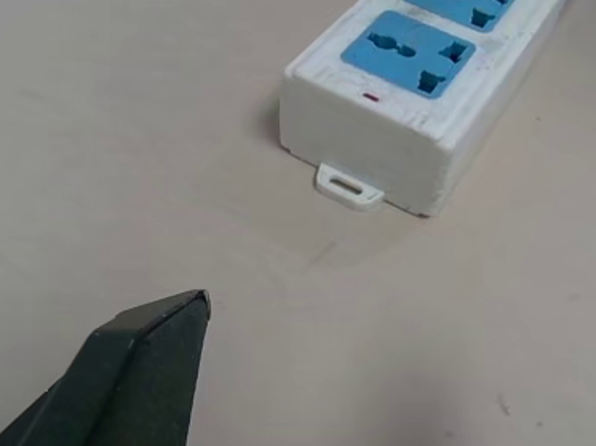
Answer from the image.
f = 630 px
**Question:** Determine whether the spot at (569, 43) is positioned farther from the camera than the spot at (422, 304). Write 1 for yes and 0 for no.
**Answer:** 1

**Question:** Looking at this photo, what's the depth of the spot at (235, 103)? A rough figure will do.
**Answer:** The depth is 9 inches.

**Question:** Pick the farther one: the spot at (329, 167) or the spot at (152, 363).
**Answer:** The spot at (329, 167), it's more distant.

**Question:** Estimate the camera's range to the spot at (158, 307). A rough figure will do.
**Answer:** 4 inches.

